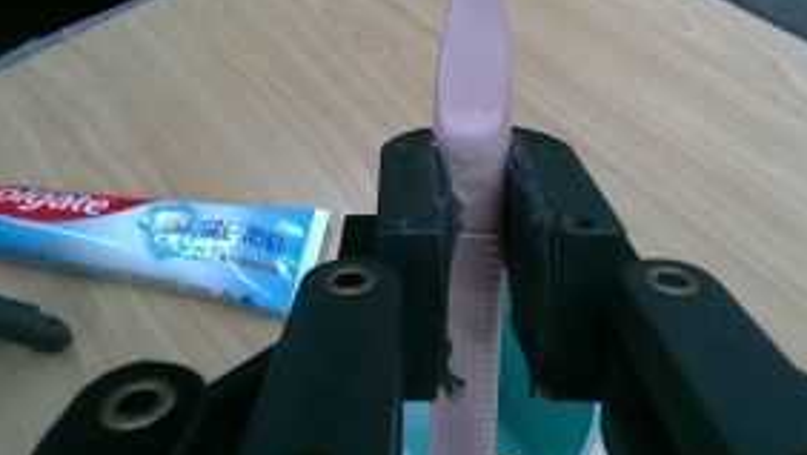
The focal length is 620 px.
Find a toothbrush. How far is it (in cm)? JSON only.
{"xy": [473, 58], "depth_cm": 9.9}
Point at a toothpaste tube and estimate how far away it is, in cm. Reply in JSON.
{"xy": [230, 253], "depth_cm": 30.0}
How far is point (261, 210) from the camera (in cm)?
31.7
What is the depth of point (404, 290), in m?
0.08
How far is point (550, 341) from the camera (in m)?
0.08
